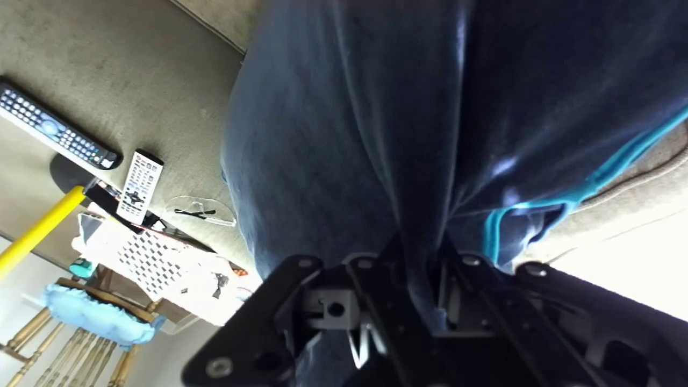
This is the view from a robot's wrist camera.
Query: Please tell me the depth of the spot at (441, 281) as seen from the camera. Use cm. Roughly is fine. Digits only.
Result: 14
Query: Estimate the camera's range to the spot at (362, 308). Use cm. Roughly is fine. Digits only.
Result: 11
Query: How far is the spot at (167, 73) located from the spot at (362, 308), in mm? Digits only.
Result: 747
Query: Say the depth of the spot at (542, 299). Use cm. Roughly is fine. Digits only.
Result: 11
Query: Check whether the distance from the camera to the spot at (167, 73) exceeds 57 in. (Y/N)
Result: N
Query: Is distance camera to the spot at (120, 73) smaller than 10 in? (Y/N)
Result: N
